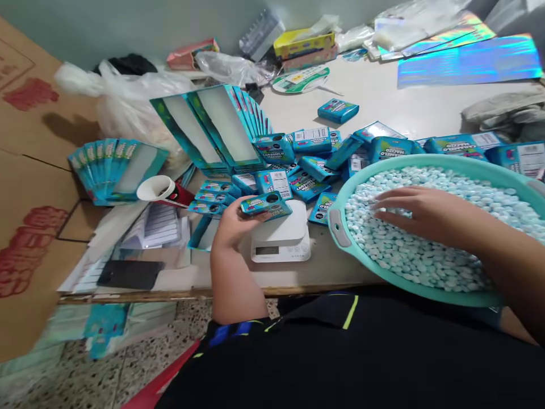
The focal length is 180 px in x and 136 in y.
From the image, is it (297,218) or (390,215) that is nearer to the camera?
(390,215)

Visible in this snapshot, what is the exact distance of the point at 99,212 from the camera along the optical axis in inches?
24.46

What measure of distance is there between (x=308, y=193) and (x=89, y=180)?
23.33 inches

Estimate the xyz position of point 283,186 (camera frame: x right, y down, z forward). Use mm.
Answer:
(28, -57, 432)

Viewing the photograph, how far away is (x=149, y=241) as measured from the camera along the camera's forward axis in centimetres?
51.3

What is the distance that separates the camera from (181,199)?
1.585 ft

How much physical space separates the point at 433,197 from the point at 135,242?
591 millimetres

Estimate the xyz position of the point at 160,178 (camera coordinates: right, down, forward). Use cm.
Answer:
(-26.7, -8.4, 46.0)

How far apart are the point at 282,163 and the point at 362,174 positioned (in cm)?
21.7

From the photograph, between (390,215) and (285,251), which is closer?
(390,215)

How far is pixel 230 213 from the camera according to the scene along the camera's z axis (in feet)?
1.166

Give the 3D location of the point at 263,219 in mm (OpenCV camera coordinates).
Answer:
(-15, 37, 349)

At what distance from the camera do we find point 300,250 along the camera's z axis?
1.251ft

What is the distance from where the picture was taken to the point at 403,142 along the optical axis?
0.353 metres

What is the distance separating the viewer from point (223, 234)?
33.8 centimetres

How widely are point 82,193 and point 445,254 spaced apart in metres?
0.861

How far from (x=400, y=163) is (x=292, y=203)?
246 mm

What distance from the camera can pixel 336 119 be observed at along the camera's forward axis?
1.726 feet

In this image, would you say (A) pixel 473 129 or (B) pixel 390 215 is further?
(A) pixel 473 129

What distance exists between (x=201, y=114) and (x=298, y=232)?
1.308 ft

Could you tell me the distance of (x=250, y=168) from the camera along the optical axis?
0.517 meters
